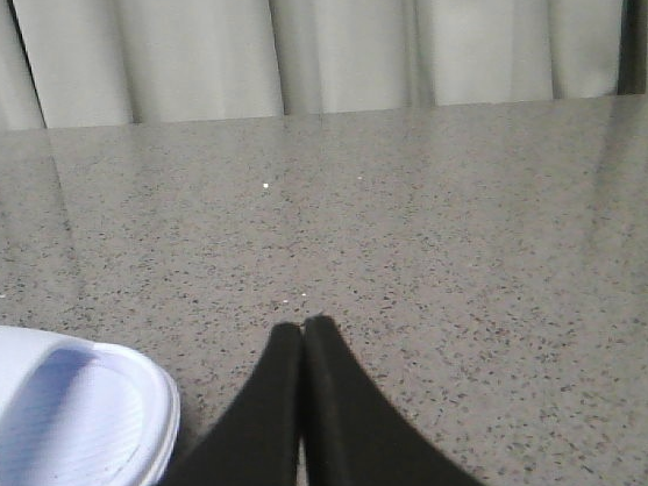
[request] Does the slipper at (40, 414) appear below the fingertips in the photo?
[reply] yes
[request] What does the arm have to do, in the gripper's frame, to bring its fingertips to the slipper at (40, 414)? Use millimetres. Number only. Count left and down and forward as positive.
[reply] 93, 69, 68
